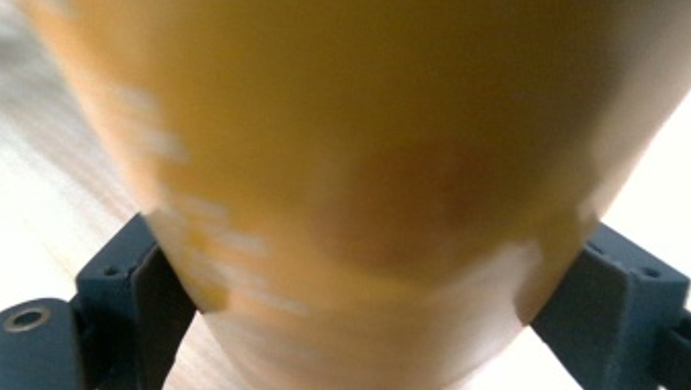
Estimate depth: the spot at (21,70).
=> It's 244 millimeters away.
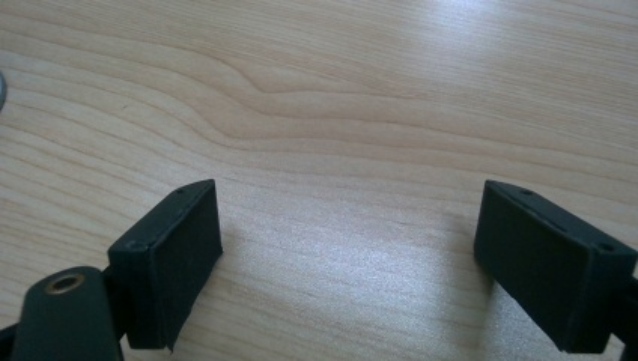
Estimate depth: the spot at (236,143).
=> It's 122 millimeters away.
